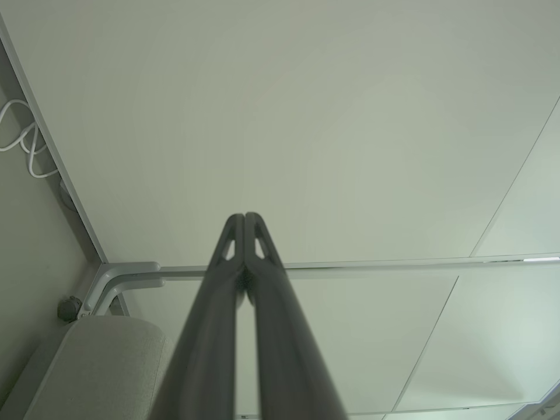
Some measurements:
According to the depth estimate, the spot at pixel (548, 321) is 1.163 m from the camera.
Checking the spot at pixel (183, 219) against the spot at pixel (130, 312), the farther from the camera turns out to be the spot at pixel (130, 312).
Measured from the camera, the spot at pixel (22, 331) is 0.576 m away.
